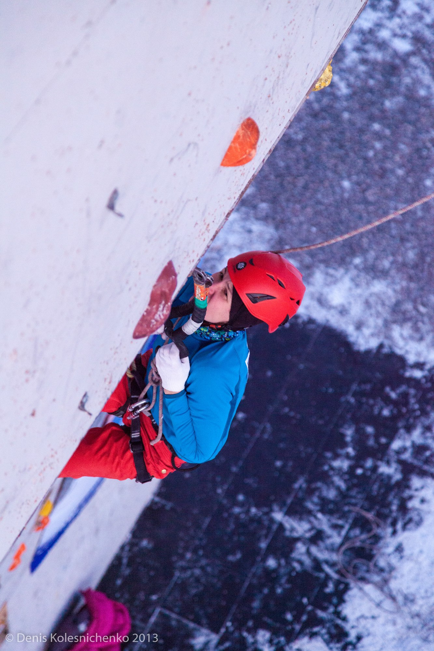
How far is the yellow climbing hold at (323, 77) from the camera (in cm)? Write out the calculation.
Edges: (330, 62), (312, 90)
Real span ≈ 9.2 cm
Apparent span = √((330 − 312)² + (90 − 62)²) = 33 px
Focal length ≈ 3890 px
Depth = focal length × real span / apparent span = 3890 × 9.2 / 33 = 1084.5 cm
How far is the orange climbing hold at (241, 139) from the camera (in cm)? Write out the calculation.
Edges: (250, 117), (226, 166)
Real span ≈ 14.6 cm
Apparent span = √((250 − 226)² + (166 − 117)²) = 55 px
Depth = focal length × real span / apparent span = 3890 × 14.6 / 55 = 1032.6 cm
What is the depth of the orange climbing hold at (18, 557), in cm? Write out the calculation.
Edges: (23, 542), (11, 571)
Real span ≈ 8.7 cm
Apparent span = √((23 − 11)² + (571 − 542)²) = 31 px
Depth = focal length × real span / apparent span = 3890 × 8.7 / 31 = 1091.7 cm
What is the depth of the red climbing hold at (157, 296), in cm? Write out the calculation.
Edges: (172, 261), (138, 338)
Real span ≈ 22.2 cm
Apparent span = √((172 − 138)² + (338 − 261)²) = 84 px
Depth = focal length × real span / apparent span = 3890 × 22.2 / 84 = 1028.1 cm
